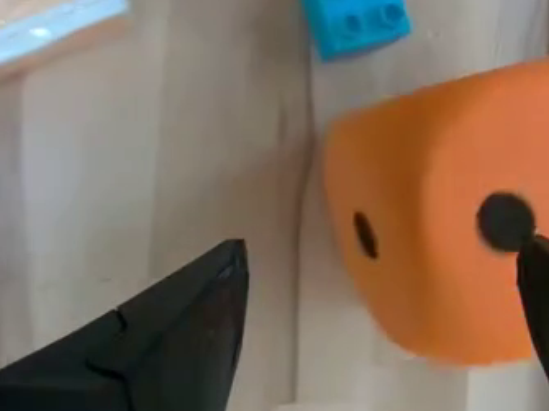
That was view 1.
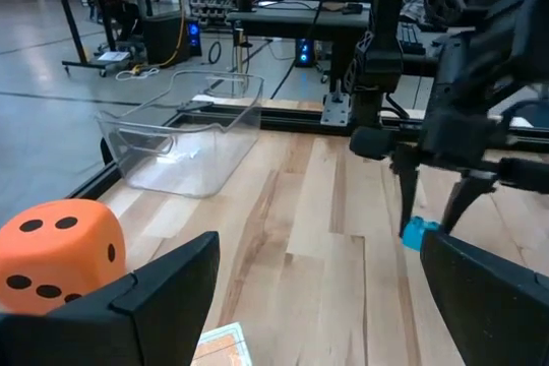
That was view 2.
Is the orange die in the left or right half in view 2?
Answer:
Left.
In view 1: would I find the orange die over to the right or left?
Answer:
Right.
